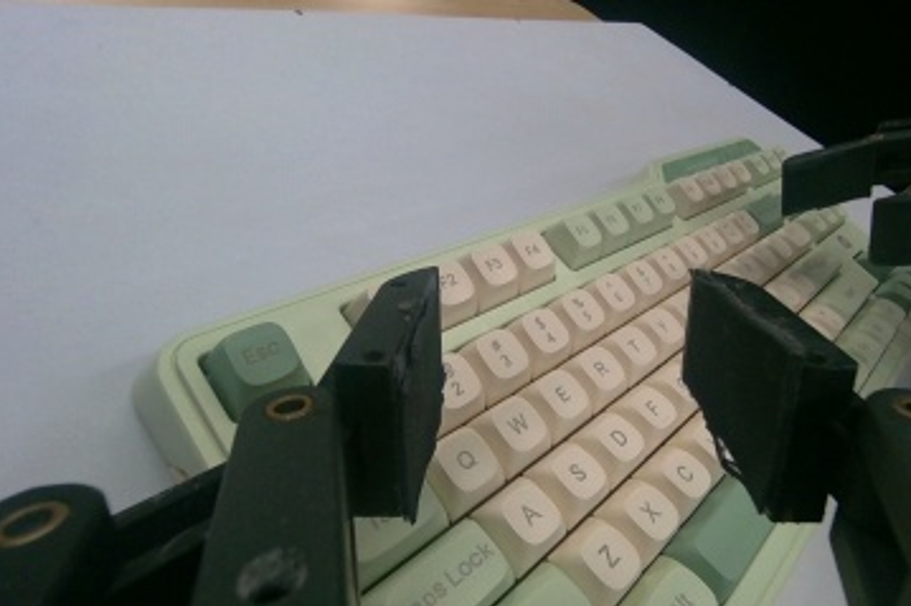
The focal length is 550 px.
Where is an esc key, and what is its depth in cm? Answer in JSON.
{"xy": [252, 363], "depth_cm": 12.3}
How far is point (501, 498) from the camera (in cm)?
13.1
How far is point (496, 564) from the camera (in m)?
0.118
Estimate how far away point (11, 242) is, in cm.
16.7
